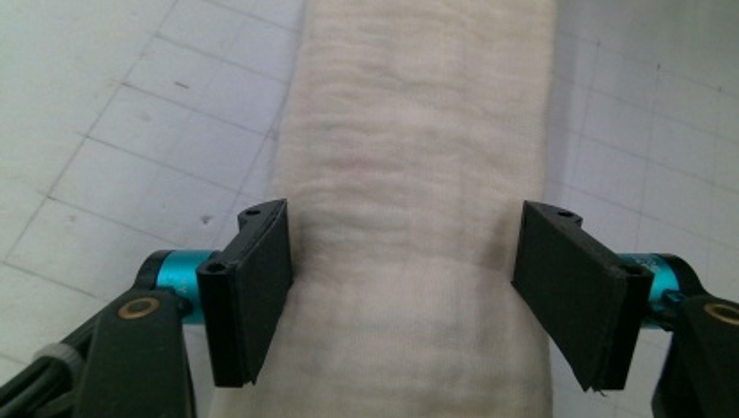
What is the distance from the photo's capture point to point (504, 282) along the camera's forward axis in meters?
0.09

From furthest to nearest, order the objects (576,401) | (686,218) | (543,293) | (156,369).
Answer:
(686,218) → (576,401) → (543,293) → (156,369)

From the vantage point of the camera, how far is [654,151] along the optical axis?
133 mm

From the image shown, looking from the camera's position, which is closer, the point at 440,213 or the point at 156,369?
the point at 156,369

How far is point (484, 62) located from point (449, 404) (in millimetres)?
104

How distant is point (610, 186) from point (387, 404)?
102mm

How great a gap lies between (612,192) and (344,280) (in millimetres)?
97

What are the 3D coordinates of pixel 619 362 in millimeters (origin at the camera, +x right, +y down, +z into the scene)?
(42, 26, 64)

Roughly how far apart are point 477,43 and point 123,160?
0.386 feet

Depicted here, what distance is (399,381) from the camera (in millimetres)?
81

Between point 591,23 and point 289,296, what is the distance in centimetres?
14.9

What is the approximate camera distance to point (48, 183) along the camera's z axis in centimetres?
10.7

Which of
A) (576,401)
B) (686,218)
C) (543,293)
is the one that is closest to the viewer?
(543,293)

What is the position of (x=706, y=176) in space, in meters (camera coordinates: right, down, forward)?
(0.117, -0.011, 0.133)

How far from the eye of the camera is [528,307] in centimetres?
9.0

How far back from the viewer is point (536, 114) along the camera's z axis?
123 mm

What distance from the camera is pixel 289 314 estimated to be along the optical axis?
86 mm

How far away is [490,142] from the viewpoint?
0.12 meters

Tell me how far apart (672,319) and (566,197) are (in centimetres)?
6.4

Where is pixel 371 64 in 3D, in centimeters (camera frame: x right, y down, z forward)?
(0.0, -4.1, 11.0)

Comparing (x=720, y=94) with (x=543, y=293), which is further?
(x=720, y=94)

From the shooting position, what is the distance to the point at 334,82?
0.391ft

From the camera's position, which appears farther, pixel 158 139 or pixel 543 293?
pixel 158 139
